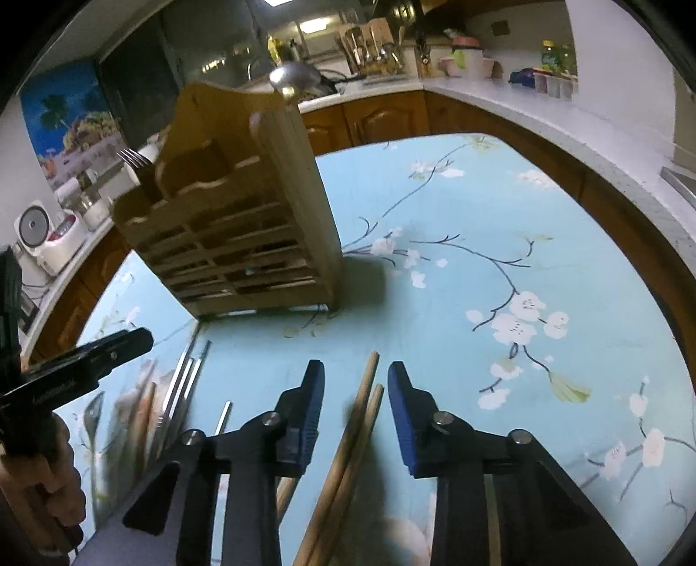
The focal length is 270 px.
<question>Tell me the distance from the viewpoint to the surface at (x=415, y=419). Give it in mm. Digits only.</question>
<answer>81</answer>
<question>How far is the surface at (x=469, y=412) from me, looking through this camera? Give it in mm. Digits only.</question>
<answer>122</answer>
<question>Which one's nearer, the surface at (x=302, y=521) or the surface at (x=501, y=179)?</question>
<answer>surface at (x=302, y=521)</answer>
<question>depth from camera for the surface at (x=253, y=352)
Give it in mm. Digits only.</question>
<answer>185</answer>
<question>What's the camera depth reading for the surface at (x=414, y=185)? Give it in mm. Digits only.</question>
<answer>284</answer>
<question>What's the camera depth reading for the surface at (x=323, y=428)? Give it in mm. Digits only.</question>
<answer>137</answer>
